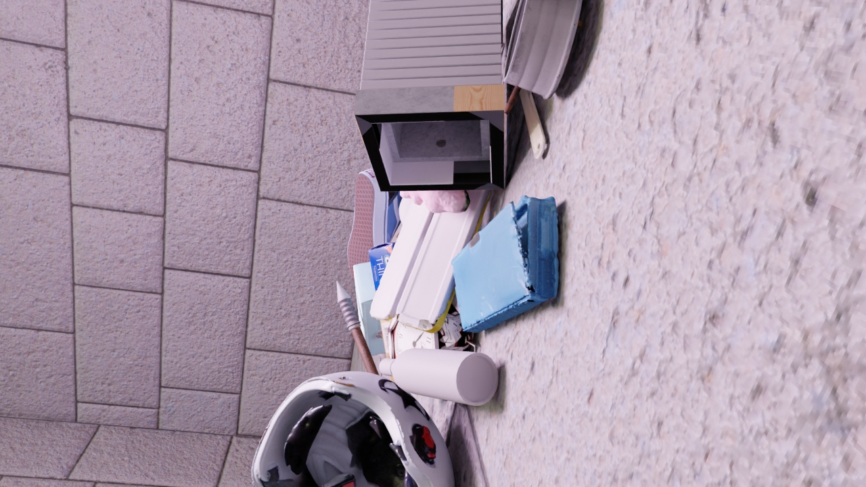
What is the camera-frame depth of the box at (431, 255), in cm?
77.2
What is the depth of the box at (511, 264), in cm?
60.6
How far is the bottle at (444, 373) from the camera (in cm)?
69.3
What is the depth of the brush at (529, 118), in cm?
65.0
